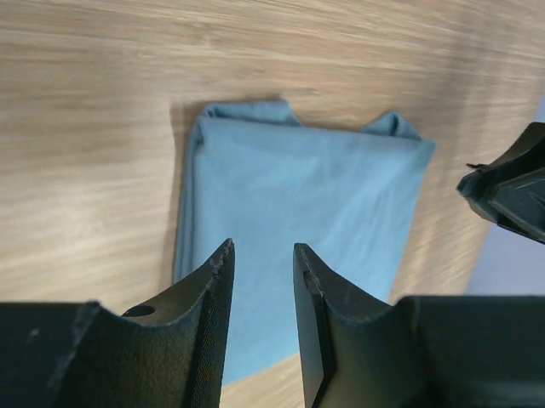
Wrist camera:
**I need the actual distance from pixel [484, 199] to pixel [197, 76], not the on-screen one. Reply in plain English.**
Between pixel [484, 199] and pixel [197, 76], the distance is 25.2 cm.

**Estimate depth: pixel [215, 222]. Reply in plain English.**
Measured from the camera, pixel [215, 222] is 22.7 cm away.

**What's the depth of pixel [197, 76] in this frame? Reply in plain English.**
Pixel [197, 76] appears at a camera distance of 19.2 cm.

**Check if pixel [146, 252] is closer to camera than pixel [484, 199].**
yes

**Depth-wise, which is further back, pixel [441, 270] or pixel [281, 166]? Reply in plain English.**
Seen from the camera, of pixel [441, 270] and pixel [281, 166] the further one is pixel [441, 270].

